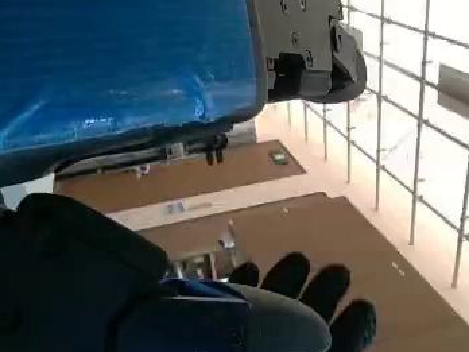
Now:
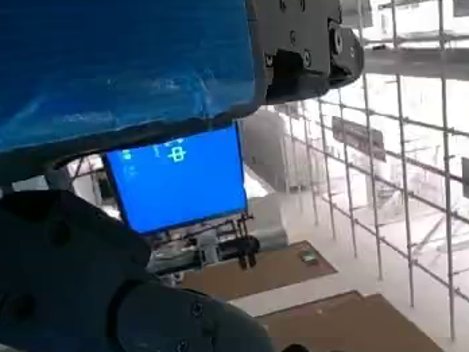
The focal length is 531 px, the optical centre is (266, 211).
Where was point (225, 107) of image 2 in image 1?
on the gripper
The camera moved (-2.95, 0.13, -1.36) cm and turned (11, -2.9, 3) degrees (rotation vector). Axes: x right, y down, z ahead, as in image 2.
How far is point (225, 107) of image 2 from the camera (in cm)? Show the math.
Same point in image 1: it moves with the camera, so can't triangulate
Depth ≈ 6.4 cm
